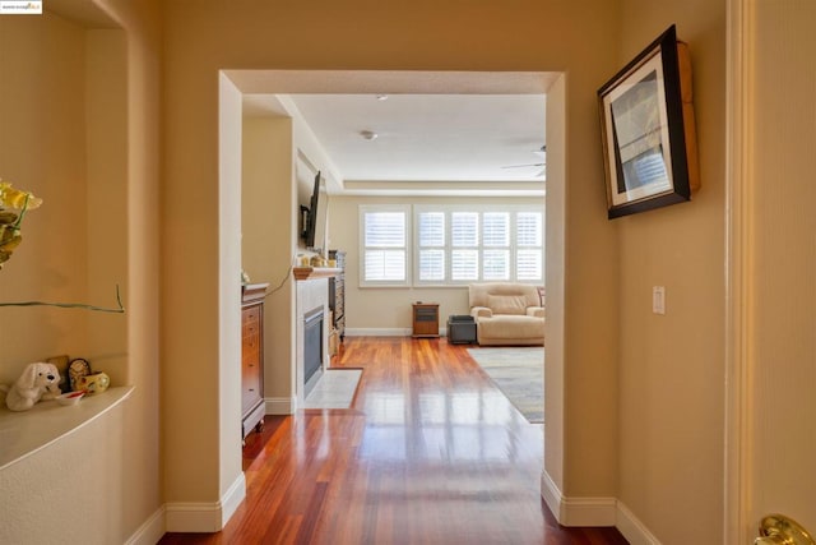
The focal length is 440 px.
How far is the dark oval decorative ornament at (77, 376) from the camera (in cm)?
175.6
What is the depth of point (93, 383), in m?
1.732
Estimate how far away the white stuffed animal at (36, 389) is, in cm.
151.1
